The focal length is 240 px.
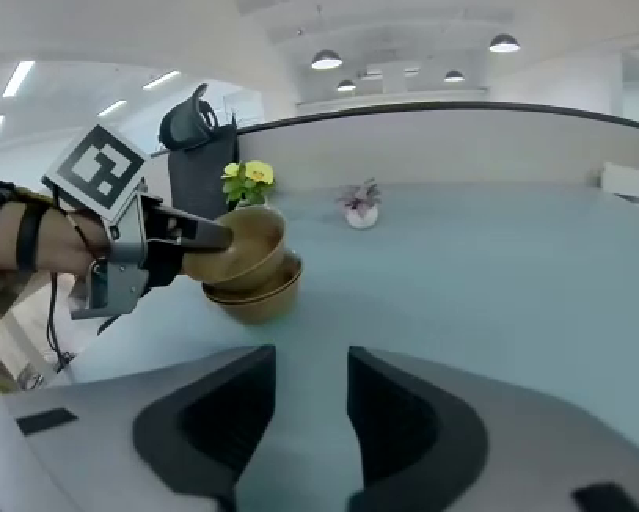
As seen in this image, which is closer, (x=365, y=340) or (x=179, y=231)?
(x=179, y=231)

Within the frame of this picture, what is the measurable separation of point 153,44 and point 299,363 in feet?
11.354

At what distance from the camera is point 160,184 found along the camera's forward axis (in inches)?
35.01

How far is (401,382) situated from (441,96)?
6.160m

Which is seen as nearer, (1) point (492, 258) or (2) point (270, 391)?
(2) point (270, 391)

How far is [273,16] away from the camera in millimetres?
2842

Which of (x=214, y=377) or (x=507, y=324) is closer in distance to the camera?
(x=214, y=377)

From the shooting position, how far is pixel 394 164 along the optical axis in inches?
27.28

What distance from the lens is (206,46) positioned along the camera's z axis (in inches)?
95.86

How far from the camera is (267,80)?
404.5 cm

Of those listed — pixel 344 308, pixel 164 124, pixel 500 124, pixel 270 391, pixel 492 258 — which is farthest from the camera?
pixel 164 124

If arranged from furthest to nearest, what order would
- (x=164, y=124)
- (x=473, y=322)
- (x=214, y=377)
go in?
(x=164, y=124) → (x=473, y=322) → (x=214, y=377)

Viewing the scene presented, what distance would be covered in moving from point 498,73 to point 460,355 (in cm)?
598.4

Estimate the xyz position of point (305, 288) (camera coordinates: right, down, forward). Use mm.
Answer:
(-19, 43, 314)

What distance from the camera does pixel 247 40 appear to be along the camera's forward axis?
120.58 inches

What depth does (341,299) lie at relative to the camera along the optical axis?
0.286 m

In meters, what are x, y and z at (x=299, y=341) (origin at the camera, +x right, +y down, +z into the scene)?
(-0.021, 0.088, 0.235)

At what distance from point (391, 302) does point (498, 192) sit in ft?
1.781

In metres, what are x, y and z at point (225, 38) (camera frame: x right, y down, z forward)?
(-1.490, -3.382, 2.658)

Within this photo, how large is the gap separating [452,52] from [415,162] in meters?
5.357

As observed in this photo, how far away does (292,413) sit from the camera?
6.67 inches

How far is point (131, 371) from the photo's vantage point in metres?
0.201

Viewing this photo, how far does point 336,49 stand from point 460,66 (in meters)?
2.695
